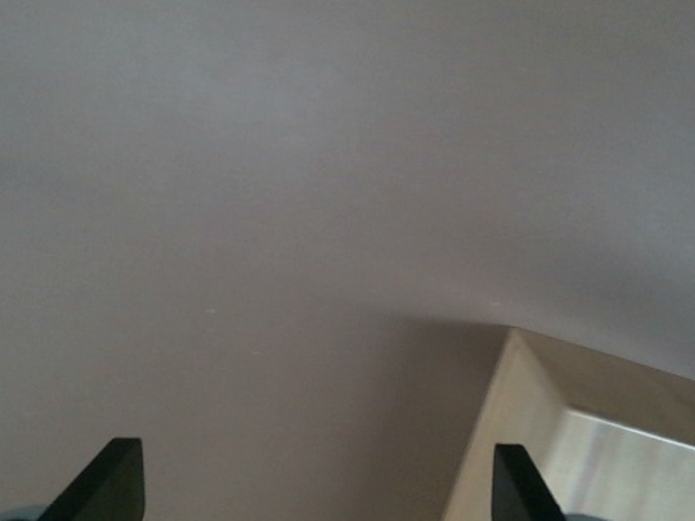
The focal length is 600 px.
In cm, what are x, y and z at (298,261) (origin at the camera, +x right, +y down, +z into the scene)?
(-5.2, 0.1, 63.0)

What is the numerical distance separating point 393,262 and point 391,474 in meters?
0.24

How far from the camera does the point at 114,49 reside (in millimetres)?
615

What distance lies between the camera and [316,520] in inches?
26.48

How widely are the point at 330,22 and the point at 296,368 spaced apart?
1.188ft

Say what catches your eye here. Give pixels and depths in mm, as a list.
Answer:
- box [658,494]: 410 mm

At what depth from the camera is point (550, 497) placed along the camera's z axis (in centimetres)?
12.4

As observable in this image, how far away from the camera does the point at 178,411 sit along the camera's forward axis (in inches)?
26.34

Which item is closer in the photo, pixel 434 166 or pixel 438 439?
pixel 434 166

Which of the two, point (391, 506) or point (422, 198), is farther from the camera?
point (391, 506)

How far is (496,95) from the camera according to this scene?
0.58 m

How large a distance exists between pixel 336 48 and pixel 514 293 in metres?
0.31

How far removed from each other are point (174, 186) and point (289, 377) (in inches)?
9.43

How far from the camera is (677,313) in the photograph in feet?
1.97

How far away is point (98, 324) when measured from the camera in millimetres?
662

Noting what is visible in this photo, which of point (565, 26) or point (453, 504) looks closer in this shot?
point (565, 26)

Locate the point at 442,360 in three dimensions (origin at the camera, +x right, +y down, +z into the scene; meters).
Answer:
(0.101, 0.107, 0.631)

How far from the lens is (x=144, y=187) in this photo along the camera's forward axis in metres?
0.63
